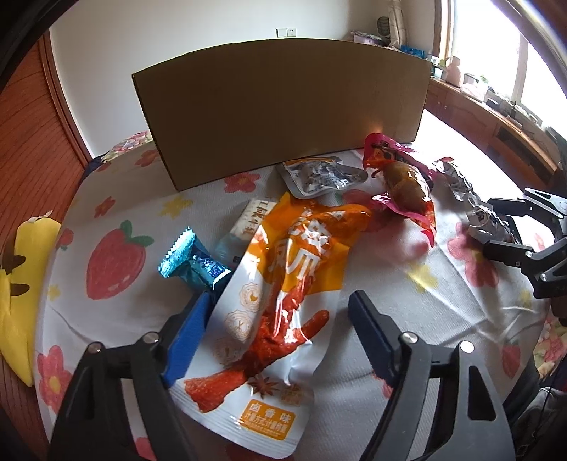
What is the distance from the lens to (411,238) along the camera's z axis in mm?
144

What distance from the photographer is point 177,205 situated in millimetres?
179

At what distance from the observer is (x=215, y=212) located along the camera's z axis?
6.68 inches

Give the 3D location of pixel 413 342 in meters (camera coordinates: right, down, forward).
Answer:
(0.050, 0.041, 0.065)

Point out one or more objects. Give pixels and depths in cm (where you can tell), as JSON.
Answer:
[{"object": "blue-wrapped candy", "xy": [195, 266], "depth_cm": 11.9}, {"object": "small sealed pack", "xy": [319, 176], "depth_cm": 16.4}, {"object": "flowered sheet", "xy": [117, 255], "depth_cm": 14.6}, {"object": "yellow plush toy", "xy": [18, 284]}, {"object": "orange chicken-feet pouch", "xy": [276, 301], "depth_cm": 10.4}, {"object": "box", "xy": [284, 110], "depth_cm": 16.2}]

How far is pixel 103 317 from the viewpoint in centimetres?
11.2

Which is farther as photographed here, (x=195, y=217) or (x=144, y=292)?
(x=195, y=217)

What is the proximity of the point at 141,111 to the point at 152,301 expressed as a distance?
1944mm

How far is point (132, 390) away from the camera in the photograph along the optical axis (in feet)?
0.270

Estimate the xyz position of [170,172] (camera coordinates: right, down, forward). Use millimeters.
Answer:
(-100, -56, 171)

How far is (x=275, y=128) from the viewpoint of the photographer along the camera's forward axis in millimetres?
174

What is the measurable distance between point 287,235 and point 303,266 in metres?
0.020

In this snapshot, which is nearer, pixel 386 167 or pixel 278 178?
pixel 386 167

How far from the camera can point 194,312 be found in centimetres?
8.8

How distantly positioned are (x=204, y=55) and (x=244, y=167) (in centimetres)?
11.1

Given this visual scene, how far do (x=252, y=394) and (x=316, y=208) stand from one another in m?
0.122

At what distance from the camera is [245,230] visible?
5.49 inches

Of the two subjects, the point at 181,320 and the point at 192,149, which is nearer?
the point at 181,320
